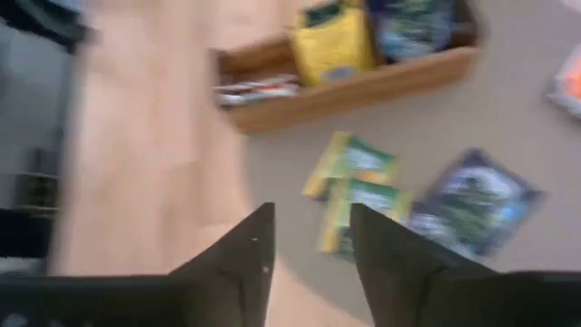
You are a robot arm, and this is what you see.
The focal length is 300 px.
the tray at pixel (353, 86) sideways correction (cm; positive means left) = -5
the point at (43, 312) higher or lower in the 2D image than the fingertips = lower
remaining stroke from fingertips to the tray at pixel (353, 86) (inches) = 8
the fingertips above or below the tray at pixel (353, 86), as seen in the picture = below
